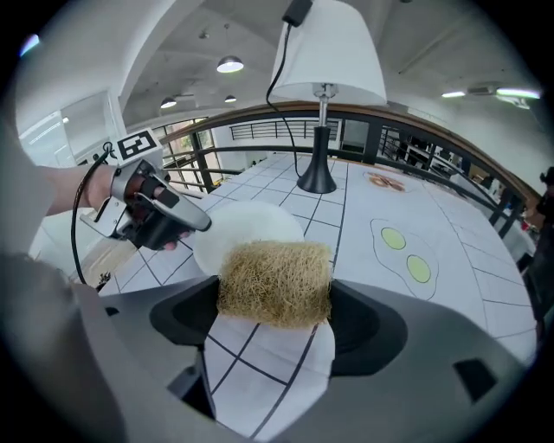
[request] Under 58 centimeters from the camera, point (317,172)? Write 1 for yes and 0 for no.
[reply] 1
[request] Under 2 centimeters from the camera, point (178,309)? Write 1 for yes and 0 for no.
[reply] 0
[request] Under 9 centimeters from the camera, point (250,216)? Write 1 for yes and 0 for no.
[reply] 0
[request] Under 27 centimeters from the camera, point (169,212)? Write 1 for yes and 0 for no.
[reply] 1
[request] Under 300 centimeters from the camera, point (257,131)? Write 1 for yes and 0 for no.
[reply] 0
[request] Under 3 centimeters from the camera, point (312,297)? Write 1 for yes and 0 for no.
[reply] 0
